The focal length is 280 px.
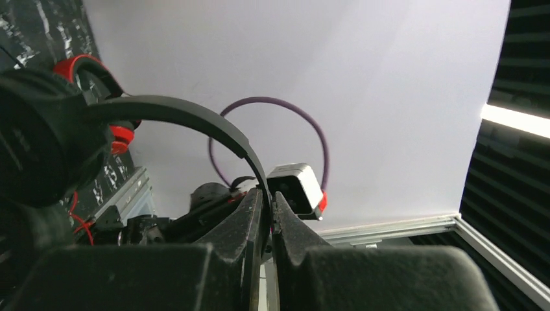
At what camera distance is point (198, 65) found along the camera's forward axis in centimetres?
67.9

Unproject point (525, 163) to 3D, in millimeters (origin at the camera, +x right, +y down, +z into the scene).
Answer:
(1841, 39, 1995)

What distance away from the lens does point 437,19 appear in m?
0.646

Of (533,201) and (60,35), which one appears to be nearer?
(60,35)

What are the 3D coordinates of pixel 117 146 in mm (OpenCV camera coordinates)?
(-295, -22, 540)

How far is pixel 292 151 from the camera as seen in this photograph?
0.772m

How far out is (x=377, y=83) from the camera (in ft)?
2.304

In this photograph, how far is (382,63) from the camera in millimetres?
683

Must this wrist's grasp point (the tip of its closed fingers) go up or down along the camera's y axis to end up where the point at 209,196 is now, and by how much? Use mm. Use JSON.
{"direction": "down", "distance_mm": 25}

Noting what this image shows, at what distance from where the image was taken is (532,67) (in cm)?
178.8

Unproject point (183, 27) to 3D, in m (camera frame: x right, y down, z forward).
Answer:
(-0.200, -0.304, 0.647)

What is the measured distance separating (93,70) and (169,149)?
0.264 m

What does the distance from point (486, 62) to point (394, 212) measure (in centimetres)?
47.4

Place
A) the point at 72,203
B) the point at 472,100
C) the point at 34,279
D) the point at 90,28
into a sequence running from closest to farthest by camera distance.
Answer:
the point at 34,279, the point at 72,203, the point at 90,28, the point at 472,100

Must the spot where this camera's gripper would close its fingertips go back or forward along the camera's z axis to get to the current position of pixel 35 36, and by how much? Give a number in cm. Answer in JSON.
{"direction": "forward", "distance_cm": 30.0}

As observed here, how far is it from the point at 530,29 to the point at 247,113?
210.1cm

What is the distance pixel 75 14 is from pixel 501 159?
9.058 feet

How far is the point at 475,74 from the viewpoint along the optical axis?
70.1 cm

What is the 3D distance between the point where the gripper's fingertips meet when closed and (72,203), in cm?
47.9

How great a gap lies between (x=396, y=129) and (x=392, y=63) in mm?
177

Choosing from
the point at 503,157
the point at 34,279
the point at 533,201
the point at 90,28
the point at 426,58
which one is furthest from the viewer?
the point at 503,157

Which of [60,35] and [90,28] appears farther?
[90,28]

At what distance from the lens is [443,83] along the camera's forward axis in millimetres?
707

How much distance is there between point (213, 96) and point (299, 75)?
22.2 centimetres

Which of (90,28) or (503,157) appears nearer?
(90,28)

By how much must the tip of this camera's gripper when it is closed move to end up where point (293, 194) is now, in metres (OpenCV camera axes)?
(0.024, 0.015, 0.111)

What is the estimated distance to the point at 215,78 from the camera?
693 millimetres
